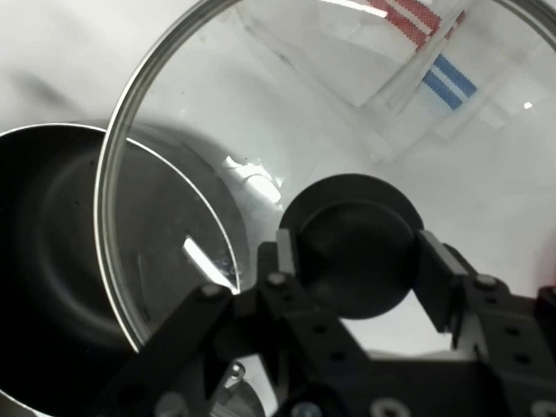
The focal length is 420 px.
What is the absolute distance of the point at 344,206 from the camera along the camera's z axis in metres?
0.160

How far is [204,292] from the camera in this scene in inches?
4.57

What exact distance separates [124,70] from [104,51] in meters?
0.023

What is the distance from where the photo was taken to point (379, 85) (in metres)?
0.358

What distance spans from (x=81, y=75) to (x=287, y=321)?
1.187 ft

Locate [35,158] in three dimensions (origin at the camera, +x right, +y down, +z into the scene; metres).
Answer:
(-0.208, -0.043, 0.363)

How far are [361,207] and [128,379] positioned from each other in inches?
4.00

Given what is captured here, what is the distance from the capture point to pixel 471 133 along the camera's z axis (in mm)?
364

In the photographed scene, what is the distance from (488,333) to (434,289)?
0.049 m

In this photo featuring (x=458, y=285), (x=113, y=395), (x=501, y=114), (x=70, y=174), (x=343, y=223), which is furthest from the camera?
(x=70, y=174)

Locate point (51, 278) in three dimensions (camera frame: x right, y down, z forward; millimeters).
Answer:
(-225, 70, 421)

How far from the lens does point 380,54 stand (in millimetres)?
351

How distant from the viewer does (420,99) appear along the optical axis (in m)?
0.357

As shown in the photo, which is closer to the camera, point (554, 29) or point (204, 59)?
point (554, 29)

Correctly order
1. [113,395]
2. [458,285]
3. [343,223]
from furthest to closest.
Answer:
[343,223] → [458,285] → [113,395]

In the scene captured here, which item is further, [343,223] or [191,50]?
[191,50]

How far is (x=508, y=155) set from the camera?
36.9 cm

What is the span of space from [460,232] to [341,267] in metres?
0.272

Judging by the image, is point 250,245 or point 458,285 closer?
point 458,285

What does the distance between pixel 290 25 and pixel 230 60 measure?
0.058 metres

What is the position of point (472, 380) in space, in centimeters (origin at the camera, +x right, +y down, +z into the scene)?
(4.2, 3.7, 9.1)

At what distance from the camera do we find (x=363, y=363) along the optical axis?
3.40 inches

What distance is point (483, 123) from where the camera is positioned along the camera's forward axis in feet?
1.185
